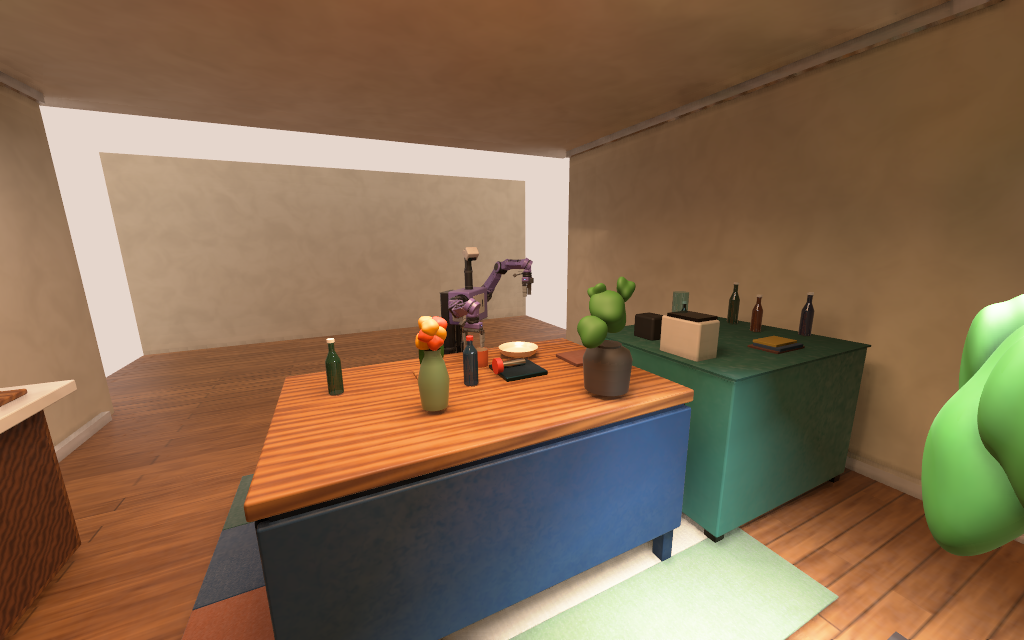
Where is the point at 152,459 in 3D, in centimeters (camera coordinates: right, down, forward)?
(-279.3, 108.4, 289.4)

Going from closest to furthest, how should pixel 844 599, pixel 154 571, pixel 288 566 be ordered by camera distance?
pixel 288 566, pixel 844 599, pixel 154 571

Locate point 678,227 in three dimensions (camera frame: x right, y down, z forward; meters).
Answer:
(1.727, -0.959, 3.863)

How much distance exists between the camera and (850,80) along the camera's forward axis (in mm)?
2517

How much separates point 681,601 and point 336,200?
695.1 centimetres

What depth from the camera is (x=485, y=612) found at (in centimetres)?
140.6

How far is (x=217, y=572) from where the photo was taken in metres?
1.863

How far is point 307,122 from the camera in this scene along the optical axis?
3976 mm

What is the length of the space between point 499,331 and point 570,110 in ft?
13.325

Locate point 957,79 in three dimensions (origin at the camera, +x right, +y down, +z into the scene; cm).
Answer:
(251.2, -135.6, 210.0)

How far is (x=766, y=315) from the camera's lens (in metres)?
3.158

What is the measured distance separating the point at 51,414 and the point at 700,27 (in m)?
5.452

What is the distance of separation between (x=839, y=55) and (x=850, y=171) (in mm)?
772

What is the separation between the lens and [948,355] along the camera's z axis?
2235 mm

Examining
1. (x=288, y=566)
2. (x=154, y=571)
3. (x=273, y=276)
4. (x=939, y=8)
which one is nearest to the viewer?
(x=288, y=566)

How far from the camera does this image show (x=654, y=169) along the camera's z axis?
13.346ft

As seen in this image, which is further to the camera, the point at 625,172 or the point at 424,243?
the point at 424,243

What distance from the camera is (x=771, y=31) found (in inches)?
92.26

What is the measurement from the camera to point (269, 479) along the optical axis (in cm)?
110.0

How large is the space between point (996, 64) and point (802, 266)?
134.6 centimetres

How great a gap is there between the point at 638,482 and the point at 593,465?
29.9 cm

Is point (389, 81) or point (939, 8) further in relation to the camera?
point (389, 81)

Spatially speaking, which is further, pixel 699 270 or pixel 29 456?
pixel 699 270
